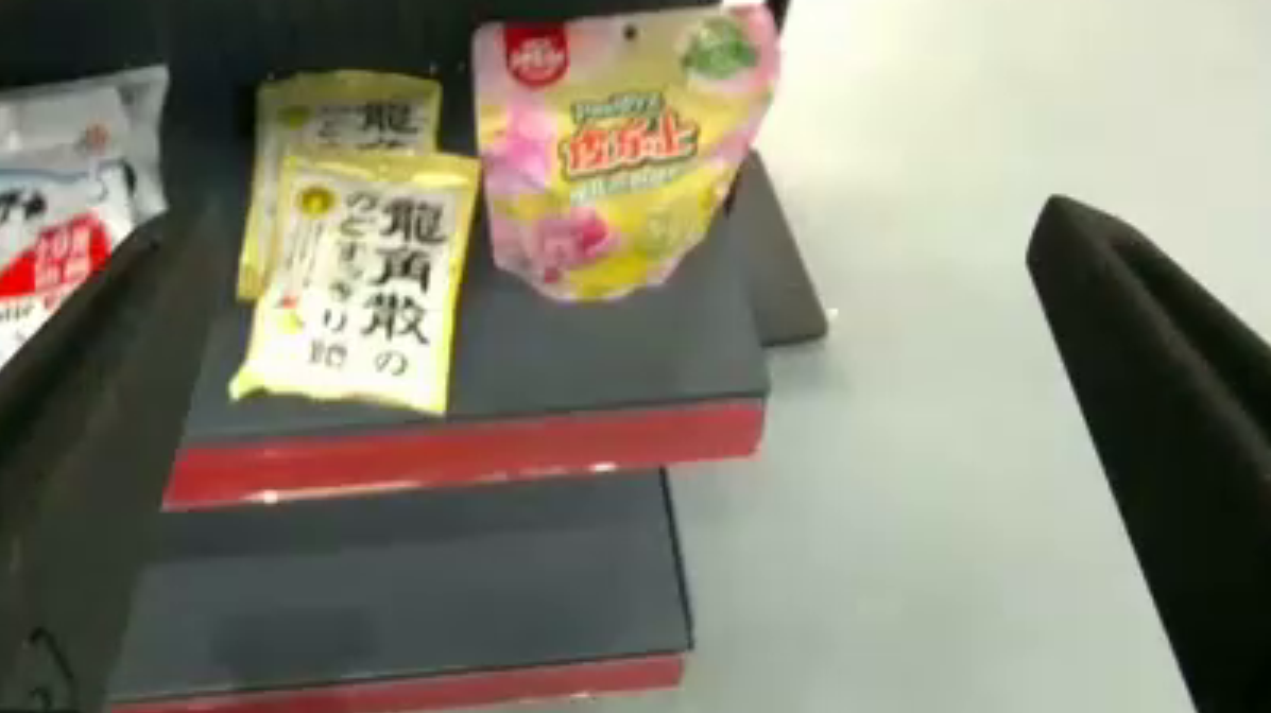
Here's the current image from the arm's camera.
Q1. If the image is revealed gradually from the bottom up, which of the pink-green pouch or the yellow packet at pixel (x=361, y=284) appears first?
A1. the yellow packet

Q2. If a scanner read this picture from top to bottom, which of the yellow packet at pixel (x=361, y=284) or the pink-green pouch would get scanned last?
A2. the yellow packet

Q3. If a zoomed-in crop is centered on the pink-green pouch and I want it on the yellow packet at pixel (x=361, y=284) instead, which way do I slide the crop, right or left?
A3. left

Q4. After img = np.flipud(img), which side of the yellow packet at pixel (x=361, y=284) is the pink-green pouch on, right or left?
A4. right

